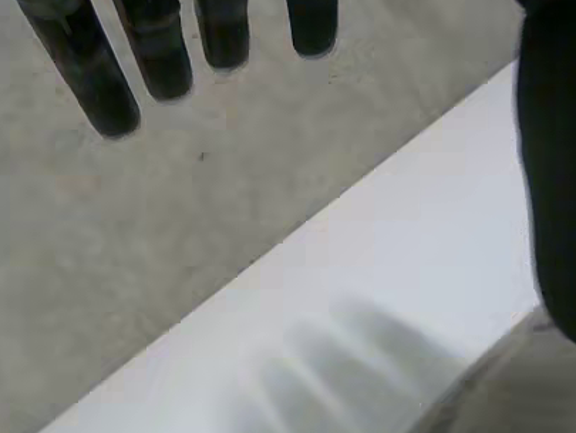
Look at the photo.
pixel (451, 37) observed depth (centimetres) = 53.7
how much farther pixel (104, 268) is than pixel (346, 328) (centimetres) = 15.0
pixel (278, 294) to pixel (451, 37) straight line (centimetres) = 30.8
lens-to-pixel (420, 130) distance (centimetres) = 53.6
pixel (278, 294) observed depth (centimetres) = 41.4
lens-to-pixel (134, 336) distance (centimetres) = 47.8
